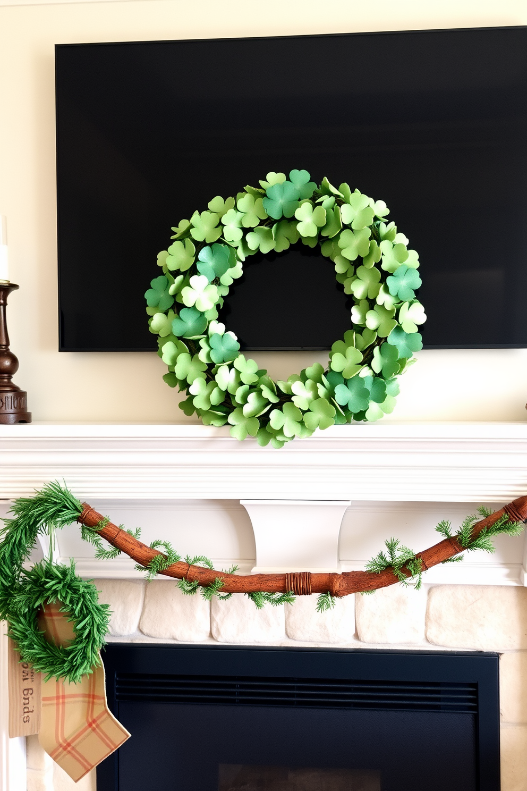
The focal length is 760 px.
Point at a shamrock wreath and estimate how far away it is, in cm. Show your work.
Location: (358, 275)
Edges: (161, 355), (417, 260)
Span in pixels = sqrt((417 - 161)^2 + (355 - 260)^2) = 273 px
Actual span ≈ 55.0 cm
Distance from the camera = focal length * actual span / span in pixels = 760 * 55.0 / 273 = 153.1 cm
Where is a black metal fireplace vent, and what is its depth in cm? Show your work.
Location: (295, 692)
Edges: (115, 686), (476, 698)
Span in pixels = sqrt((476 - 115)^2 + (698 - 686)^2) = 361 px
Actual span ≈ 81.3 cm
Distance from the camera = focal length * actual span / span in pixels = 760 * 81.3 / 361 = 171.2 cm
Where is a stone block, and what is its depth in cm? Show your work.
Location: (246, 621)
Edges: (211, 616), (285, 627)
Span in pixels = sqrt((285 - 211)^2 + (627 - 616)^2) = 75 px
Actual span ≈ 16.8 cm
Distance from the camera = focal length * actual span / span in pixels = 760 * 16.8 / 75 = 170.2 cm
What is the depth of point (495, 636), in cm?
165.8
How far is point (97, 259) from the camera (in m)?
1.671
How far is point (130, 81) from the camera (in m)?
1.660
